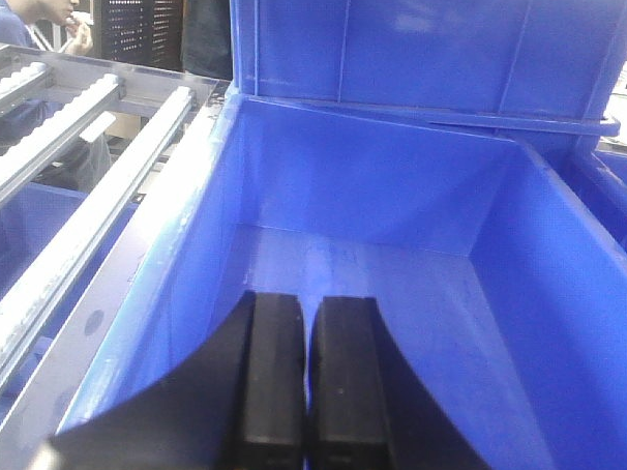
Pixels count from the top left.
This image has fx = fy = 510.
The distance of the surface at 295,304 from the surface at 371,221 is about 55 centimetres.
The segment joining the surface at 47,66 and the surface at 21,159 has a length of 40 centimetres.
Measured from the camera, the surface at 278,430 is 8 centimetres away.
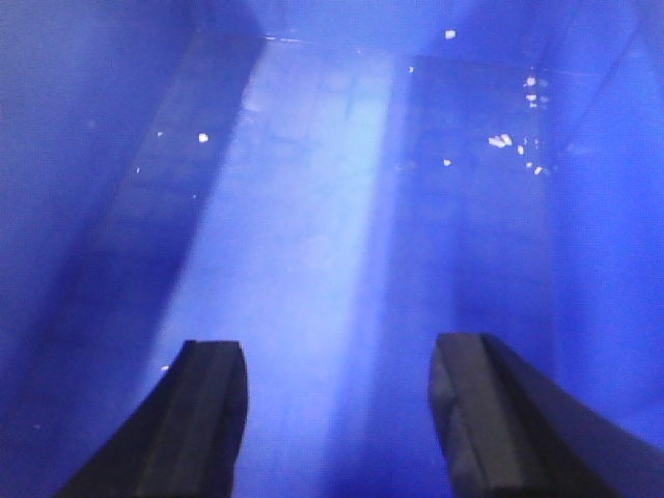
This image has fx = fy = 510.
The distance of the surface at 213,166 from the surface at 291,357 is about 16 centimetres.
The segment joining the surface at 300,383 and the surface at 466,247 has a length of 14 centimetres.
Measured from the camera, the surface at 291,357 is 31 centimetres away.
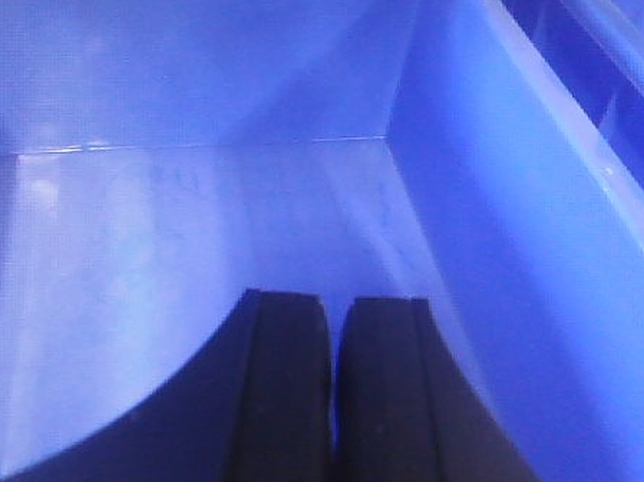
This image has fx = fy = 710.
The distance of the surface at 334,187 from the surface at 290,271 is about 9 centimetres.
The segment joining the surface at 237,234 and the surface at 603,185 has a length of 25 centimetres.
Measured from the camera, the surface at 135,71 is 48 centimetres away.
